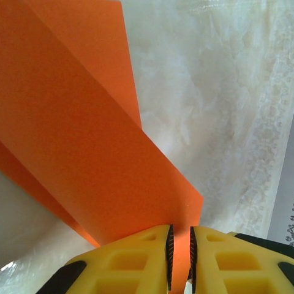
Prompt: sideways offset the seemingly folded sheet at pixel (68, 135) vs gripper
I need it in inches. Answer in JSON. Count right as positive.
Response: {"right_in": -1.4}

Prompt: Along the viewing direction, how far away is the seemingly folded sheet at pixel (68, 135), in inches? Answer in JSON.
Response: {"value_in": 2.8}

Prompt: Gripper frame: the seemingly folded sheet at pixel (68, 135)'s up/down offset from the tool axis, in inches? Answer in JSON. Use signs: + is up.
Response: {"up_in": 1.7}

